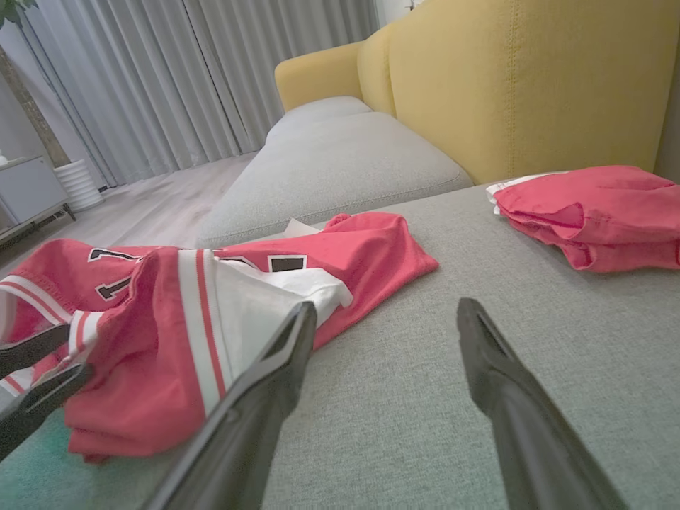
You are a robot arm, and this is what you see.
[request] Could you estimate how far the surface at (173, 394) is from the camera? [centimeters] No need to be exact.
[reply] 19 centimeters, roughly.
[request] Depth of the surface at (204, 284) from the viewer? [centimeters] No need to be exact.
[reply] It's about 20 centimeters away.
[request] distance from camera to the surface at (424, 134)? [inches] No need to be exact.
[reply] Roughly 41 inches from the viewpoint.
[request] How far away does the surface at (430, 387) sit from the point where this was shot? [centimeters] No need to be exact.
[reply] Maybe 19 centimeters.
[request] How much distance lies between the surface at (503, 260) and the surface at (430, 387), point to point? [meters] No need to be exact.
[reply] Approximately 0.14 meters.
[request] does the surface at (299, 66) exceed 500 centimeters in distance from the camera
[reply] Nope
